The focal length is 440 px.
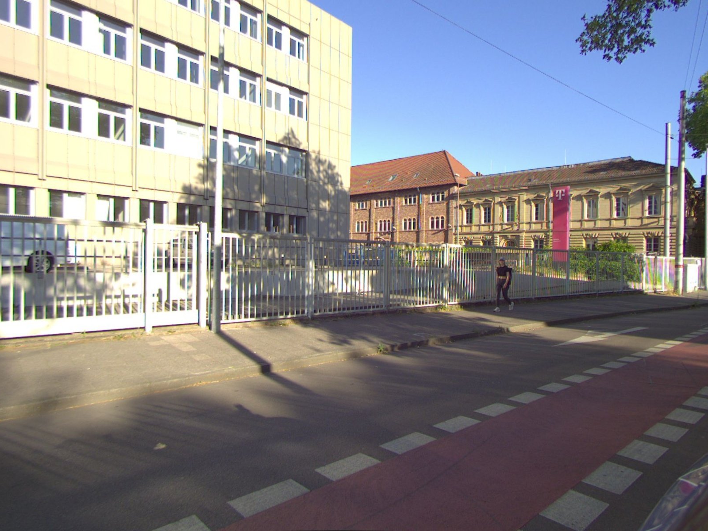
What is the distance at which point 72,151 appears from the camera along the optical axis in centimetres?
2333

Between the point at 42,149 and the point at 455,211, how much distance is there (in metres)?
47.1

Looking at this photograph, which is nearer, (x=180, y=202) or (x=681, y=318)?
(x=681, y=318)

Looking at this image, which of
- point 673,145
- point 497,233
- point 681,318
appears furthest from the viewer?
point 497,233

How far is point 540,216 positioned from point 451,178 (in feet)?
41.9

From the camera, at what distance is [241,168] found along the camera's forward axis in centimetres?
3141

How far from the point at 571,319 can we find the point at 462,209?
46975mm

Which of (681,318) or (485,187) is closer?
(681,318)

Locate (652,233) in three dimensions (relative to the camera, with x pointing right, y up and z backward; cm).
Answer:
(2948, 308, -4438)

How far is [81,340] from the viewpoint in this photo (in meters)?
7.19

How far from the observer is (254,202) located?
32.2m

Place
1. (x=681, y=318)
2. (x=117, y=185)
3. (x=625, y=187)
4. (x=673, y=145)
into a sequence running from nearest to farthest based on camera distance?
(x=681, y=318)
(x=117, y=185)
(x=673, y=145)
(x=625, y=187)

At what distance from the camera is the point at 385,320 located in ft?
35.1

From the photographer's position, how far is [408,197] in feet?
209

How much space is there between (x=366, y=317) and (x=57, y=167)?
20828 millimetres

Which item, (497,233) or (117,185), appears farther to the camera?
(497,233)

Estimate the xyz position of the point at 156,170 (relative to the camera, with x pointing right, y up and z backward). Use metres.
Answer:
(-12.25, 5.67, -26.81)

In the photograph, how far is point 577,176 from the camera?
160ft

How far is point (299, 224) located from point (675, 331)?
29.0 m

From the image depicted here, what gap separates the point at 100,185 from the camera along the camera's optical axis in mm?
24334

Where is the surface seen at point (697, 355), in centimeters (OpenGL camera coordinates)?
(580, -146, -764)

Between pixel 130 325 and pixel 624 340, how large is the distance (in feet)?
32.2

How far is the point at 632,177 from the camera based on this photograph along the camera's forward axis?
1787 inches
